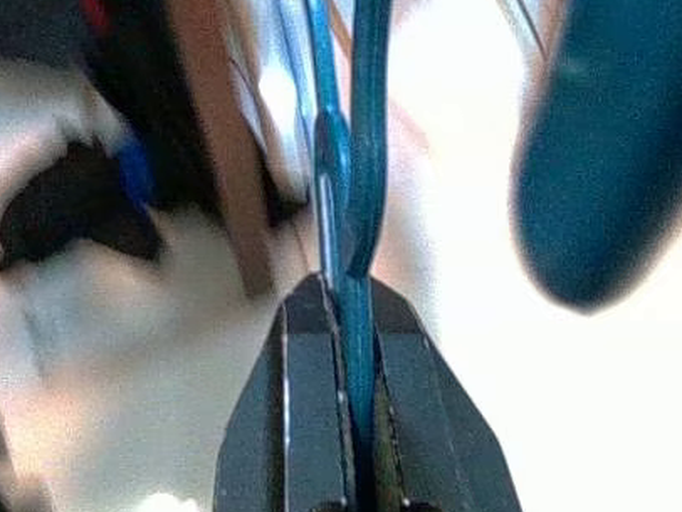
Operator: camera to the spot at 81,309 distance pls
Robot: about 90.4 centimeters
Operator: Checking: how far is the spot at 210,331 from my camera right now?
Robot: about 88.7 centimeters
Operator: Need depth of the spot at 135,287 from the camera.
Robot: about 92.3 centimeters
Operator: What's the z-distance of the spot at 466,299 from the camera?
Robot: about 88.9 centimeters
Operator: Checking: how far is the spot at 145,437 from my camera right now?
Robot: about 82.2 centimeters
